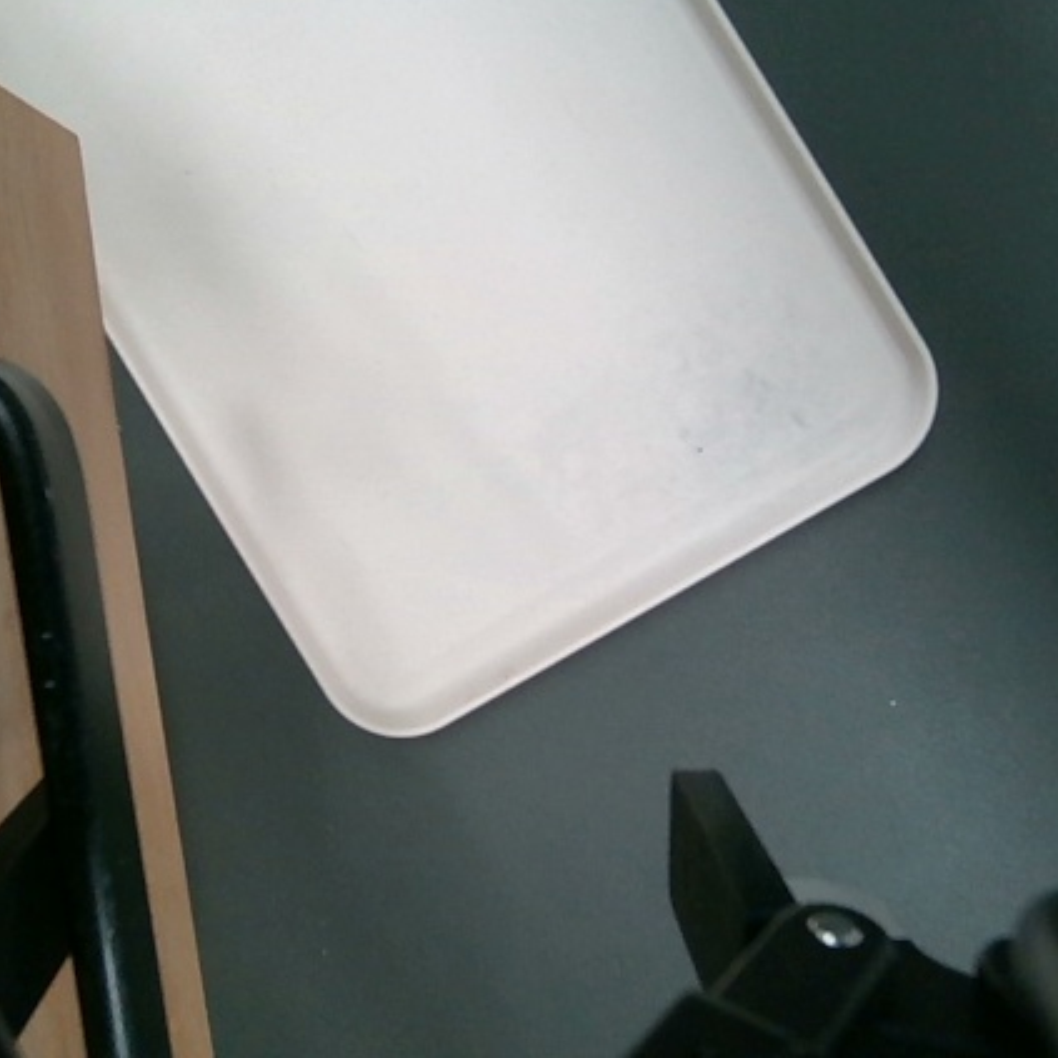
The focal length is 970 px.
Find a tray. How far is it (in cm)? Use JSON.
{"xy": [501, 313], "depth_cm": 38.4}
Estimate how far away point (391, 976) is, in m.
0.41
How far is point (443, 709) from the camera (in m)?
0.40
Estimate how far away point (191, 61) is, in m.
0.39
